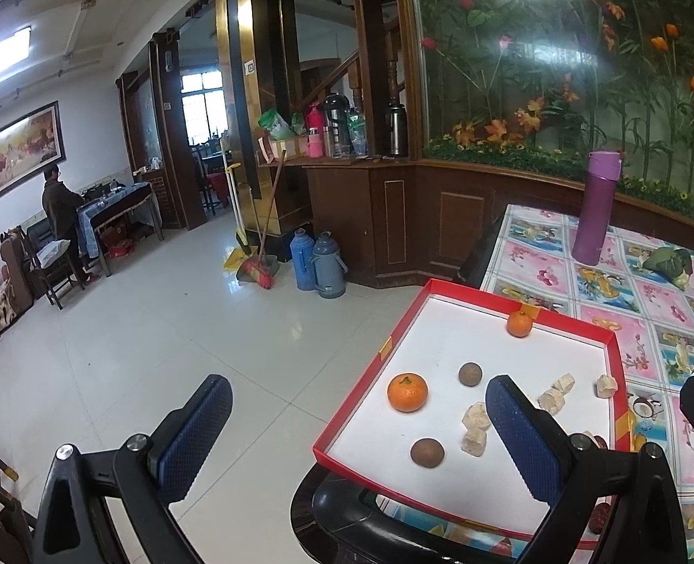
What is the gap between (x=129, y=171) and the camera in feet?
11.954

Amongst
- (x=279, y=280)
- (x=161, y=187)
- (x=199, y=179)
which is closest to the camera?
(x=279, y=280)

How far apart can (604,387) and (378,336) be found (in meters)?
1.283

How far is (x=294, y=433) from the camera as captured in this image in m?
1.061

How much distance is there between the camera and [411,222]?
5.376 ft

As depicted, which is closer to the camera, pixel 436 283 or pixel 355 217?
pixel 436 283

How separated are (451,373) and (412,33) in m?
1.581

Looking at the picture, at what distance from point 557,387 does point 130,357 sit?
201.1cm

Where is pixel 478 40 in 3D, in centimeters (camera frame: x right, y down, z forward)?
(61.0, -115.9, 101.1)

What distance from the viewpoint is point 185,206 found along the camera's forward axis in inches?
126.47

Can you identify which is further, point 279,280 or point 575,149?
point 279,280

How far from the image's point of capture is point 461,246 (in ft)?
5.100

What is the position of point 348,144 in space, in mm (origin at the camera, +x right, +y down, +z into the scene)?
(2, -818, 1689)

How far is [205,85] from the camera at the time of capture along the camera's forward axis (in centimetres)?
423.7

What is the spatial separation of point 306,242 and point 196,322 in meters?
0.856

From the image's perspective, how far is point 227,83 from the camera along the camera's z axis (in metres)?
1.758

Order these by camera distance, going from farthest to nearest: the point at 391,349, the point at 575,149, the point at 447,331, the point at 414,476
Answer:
the point at 575,149 → the point at 447,331 → the point at 391,349 → the point at 414,476

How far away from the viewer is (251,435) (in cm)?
106.0

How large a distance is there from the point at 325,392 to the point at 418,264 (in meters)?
0.949

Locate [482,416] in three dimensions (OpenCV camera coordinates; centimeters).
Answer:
(11.4, 11.4, 22.2)

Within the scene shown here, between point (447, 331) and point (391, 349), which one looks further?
point (447, 331)

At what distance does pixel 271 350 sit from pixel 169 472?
1.491 meters

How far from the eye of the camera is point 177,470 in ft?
0.205
